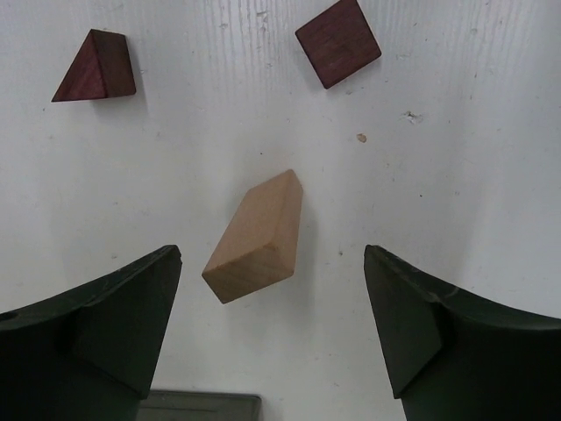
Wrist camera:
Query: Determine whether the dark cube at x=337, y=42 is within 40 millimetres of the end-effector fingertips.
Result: no
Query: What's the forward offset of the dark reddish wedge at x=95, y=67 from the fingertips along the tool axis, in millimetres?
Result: 66 millimetres
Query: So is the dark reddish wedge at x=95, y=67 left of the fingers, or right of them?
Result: left
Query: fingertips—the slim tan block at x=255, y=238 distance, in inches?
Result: 1.0 inches
